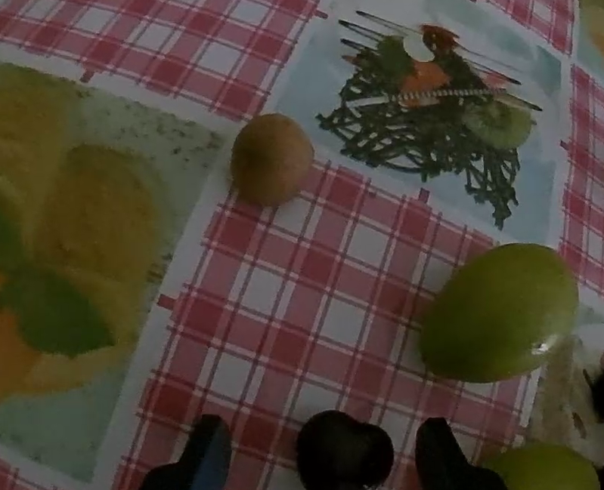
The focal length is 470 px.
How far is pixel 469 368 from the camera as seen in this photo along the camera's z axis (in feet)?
0.40

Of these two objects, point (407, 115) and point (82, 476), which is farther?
point (407, 115)

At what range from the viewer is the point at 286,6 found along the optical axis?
0.546 feet

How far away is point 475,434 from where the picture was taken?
13.8cm

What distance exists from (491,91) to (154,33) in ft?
0.45

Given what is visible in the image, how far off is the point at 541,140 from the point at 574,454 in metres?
0.13

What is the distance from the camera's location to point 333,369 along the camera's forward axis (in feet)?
0.44

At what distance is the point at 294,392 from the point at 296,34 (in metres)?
0.13

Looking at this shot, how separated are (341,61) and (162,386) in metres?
0.13

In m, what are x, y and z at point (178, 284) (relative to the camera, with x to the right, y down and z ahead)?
(-0.036, 0.011, 0.130)

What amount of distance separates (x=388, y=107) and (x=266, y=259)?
0.07m

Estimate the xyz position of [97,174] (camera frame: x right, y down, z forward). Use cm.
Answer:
(-6.3, -2.3, 13.3)

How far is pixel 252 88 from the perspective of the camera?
0.502 ft

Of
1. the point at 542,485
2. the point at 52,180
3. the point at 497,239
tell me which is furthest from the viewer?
the point at 497,239

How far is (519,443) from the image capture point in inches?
5.53

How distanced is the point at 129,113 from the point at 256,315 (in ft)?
0.26

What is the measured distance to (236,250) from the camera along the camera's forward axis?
13.7 centimetres

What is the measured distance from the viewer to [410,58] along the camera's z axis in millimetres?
173

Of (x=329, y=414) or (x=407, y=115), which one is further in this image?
(x=407, y=115)

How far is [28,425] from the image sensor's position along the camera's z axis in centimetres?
10.8

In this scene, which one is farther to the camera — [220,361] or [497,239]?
[497,239]

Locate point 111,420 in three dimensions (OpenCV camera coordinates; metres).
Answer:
(-0.054, 0.048, 0.115)

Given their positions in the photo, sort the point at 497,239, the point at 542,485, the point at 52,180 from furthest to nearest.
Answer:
the point at 497,239, the point at 52,180, the point at 542,485
